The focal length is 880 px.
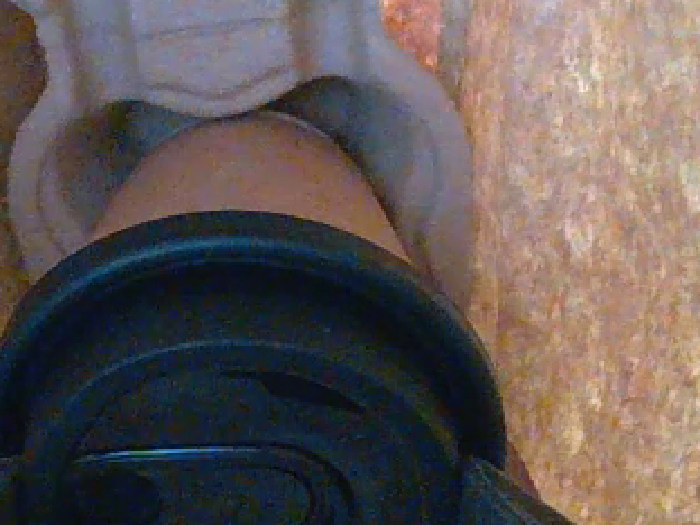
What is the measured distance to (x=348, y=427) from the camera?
0.130m

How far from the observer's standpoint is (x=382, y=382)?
0.128 metres

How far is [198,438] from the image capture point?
0.127 metres

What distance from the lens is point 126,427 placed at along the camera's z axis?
0.414ft

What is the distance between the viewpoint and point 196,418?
0.127 m

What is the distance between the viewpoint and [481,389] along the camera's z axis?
5.64 inches

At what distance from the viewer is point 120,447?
126 millimetres
